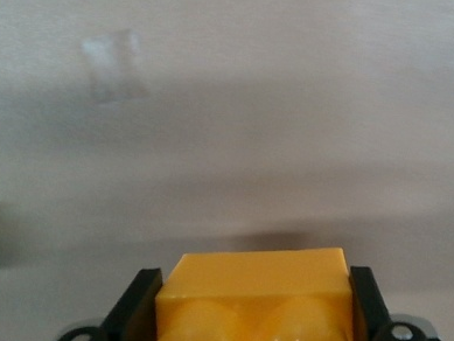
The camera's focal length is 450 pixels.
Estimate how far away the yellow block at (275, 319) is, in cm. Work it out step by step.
Real size: about 6.0 cm
Opposite edges: (156, 319), (351, 319)
Apparent size = 351 - 156 = 195 px
Distance from the camera = focal length * real size / apparent size = 450 * 6.0 / 195 = 13.8 cm
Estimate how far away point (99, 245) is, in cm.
20.4
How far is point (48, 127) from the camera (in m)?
0.198
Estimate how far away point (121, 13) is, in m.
0.191
